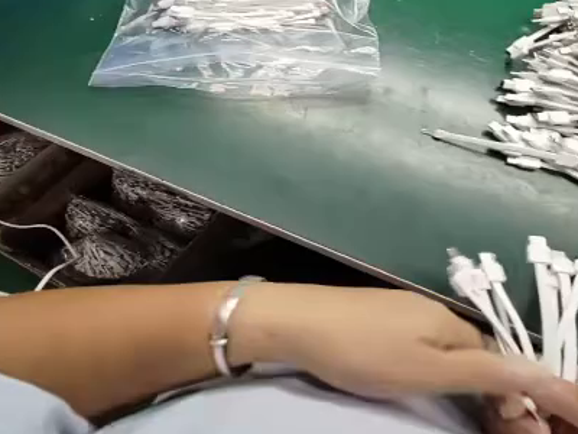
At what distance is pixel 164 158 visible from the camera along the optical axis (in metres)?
1.089

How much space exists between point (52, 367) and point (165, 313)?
2.40 inches

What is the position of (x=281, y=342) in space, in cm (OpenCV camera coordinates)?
(-0.3, 6.9, 21.0)

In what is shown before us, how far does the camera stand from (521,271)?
1581 mm

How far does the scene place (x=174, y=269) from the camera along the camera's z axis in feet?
2.787

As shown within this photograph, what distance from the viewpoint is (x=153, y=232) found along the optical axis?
917 millimetres

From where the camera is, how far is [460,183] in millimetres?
1201

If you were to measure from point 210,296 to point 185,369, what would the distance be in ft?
0.139

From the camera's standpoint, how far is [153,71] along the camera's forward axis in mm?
343

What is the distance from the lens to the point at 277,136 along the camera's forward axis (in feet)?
3.549

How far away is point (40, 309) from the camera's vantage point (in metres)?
0.230

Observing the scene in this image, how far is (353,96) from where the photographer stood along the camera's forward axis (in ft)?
1.161

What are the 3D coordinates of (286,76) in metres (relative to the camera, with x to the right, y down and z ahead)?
(-0.001, -0.148, 0.344)

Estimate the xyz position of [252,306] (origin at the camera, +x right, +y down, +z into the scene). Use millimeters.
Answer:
(-16, 52, 217)
